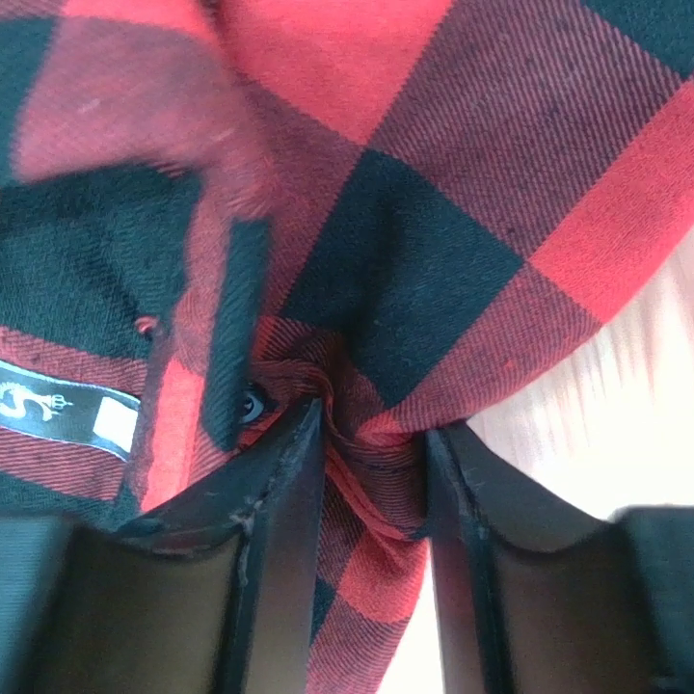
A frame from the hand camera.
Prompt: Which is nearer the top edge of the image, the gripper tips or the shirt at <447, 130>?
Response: The shirt at <447, 130>.

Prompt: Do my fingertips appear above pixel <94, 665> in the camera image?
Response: Yes.

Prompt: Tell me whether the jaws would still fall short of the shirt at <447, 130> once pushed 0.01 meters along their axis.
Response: Yes.

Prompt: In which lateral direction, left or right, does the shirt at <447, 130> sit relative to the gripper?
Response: Right.

